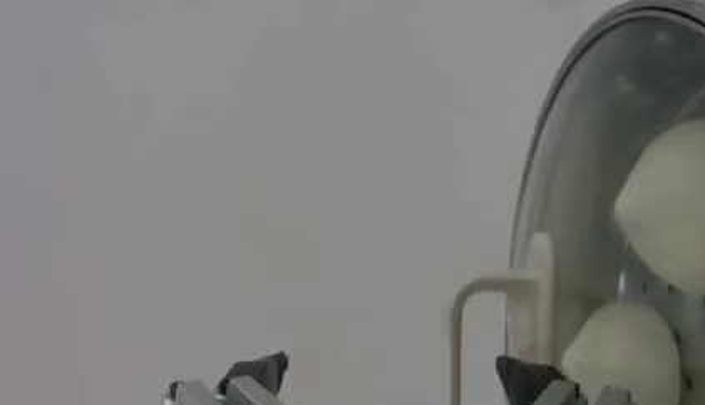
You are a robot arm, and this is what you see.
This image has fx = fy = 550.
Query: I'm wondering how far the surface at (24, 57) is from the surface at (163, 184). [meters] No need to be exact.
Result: 0.16 m
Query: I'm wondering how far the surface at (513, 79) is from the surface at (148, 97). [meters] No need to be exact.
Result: 0.35 m
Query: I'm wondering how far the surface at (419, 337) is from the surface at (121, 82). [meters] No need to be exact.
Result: 0.37 m
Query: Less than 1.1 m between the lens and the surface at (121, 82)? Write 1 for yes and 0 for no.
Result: 1
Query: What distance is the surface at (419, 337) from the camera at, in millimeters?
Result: 533 mm
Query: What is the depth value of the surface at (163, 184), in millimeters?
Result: 540 mm
